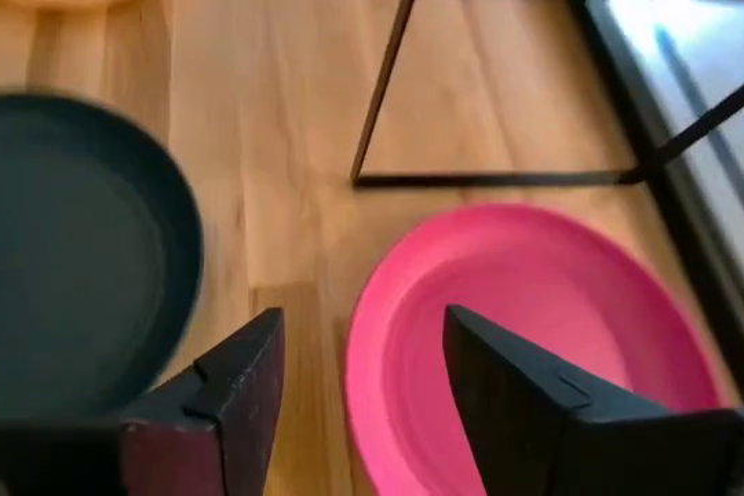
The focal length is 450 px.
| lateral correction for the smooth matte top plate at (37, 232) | left |
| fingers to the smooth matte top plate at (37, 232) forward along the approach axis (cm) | 12.6 |
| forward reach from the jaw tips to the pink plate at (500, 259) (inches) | 5.7 |
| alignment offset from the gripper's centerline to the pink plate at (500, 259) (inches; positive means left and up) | [-3.6, -1.6] |
